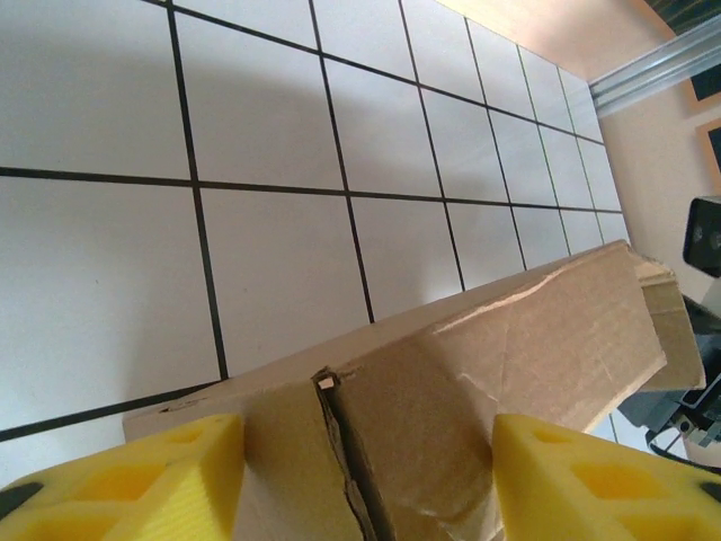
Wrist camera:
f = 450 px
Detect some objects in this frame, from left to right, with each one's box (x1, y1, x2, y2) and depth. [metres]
brown cardboard box: [125, 242, 703, 541]; 0.078 m
silver metal pipe: [589, 15, 721, 117]; 0.559 m
black metal device: [618, 298, 721, 446]; 0.233 m

